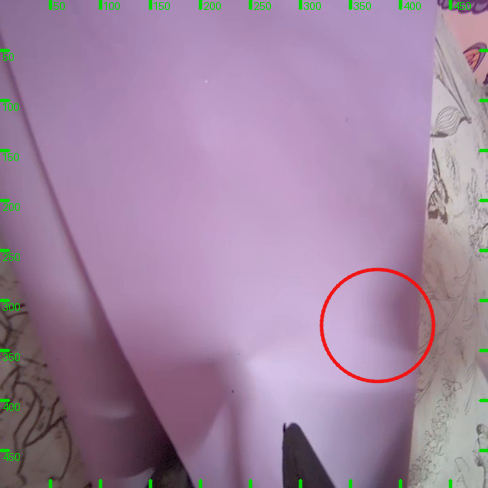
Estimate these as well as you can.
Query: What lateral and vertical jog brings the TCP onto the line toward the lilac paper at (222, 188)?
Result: Left 5 mm and up 63 mm.
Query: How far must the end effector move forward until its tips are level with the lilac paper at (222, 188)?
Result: Approx. 45 mm.
